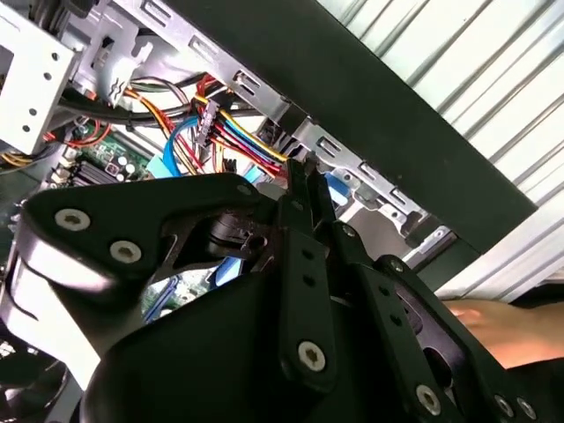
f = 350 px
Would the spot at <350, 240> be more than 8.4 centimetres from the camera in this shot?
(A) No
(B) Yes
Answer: (B) Yes
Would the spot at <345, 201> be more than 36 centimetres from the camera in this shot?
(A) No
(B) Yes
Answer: (A) No
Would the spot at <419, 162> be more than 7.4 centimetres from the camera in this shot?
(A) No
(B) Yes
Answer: (B) Yes
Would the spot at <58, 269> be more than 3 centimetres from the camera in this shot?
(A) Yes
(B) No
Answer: (A) Yes
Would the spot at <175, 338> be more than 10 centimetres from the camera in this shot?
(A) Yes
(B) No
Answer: (B) No
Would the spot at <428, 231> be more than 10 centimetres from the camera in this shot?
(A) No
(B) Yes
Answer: (B) Yes
